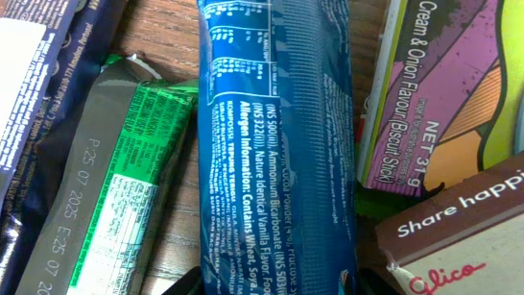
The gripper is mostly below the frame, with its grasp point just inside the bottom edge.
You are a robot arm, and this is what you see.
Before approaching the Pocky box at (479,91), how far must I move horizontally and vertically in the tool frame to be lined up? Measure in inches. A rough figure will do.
Right: 2in, up: 2in
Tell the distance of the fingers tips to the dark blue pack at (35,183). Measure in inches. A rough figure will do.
Roughly 3in
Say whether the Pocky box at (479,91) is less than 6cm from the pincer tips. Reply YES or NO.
NO
